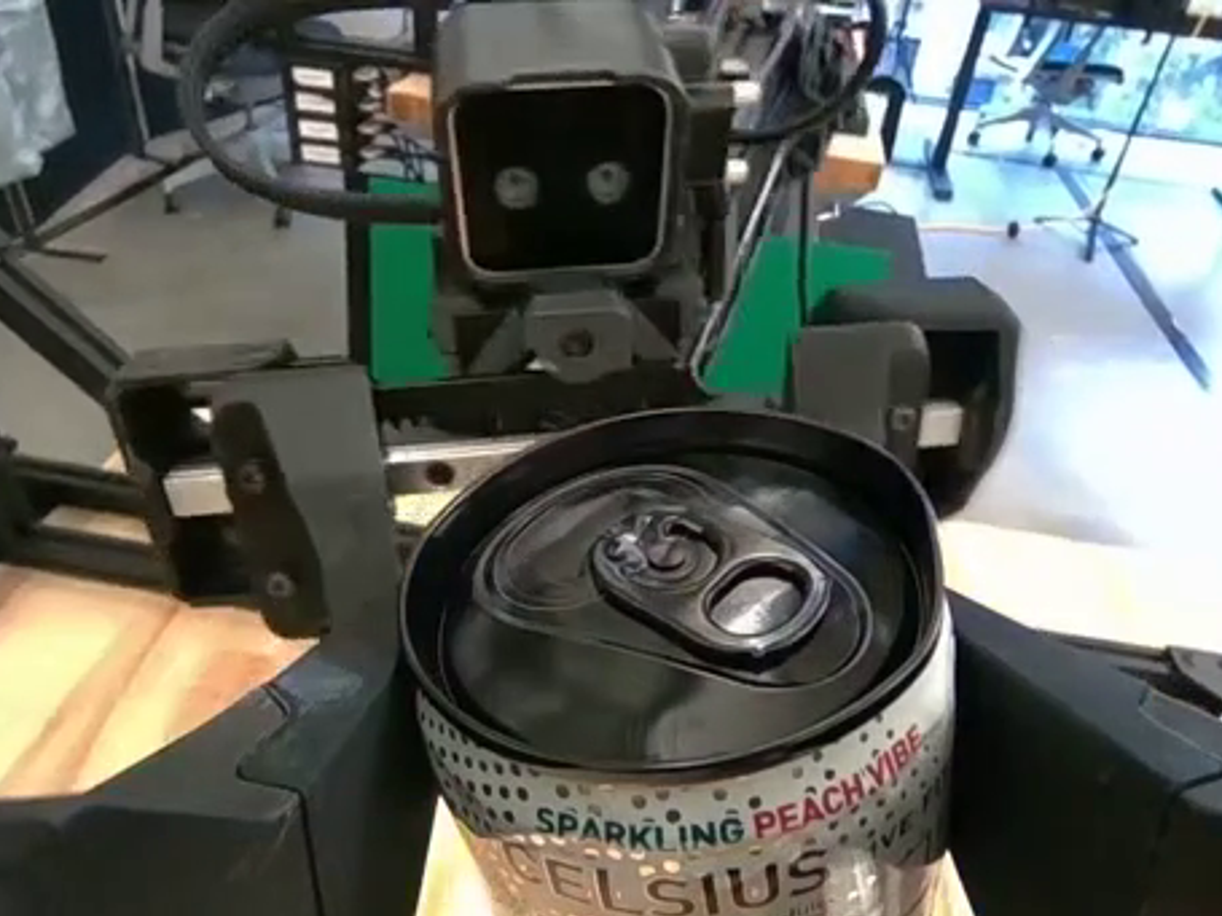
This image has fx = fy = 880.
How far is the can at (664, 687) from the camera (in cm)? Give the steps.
True span ≈ 4.8 cm
Opposite edges: (420, 687), (952, 687)
Span in the image = 952 - 420 = 532 px
Depth = focal length × true span / span in the image = 880 × 4.8 / 532 = 7.9 cm
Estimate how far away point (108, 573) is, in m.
0.501
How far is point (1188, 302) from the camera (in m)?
3.048
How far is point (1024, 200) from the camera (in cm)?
362.4
